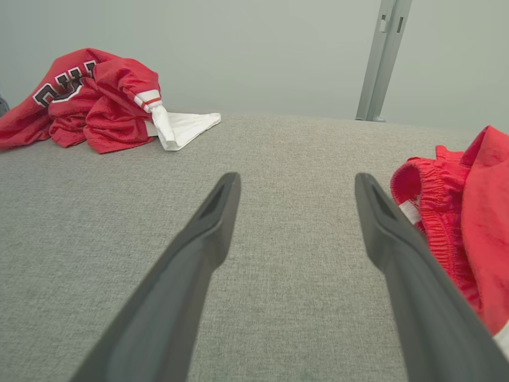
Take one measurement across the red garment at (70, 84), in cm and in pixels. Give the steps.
Actual size ≈ 10.8 cm
Opposite edges: (69, 145), (71, 52)
Size in the image = √((71 − 69)² + (145 − 52)²) = 93 px
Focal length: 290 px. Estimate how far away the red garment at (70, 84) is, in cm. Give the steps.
Distance = focal length × actual size ÷ size in the image = 290 × 10.8 ÷ 93 = 33.7 cm
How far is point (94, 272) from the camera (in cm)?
19.8
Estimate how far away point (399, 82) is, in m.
0.763
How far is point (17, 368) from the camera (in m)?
0.149
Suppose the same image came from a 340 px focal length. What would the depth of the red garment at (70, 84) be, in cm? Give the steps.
Distance = focal length × actual size ÷ size in the image = 340 × 10.8 ÷ 93 = 39.5 cm
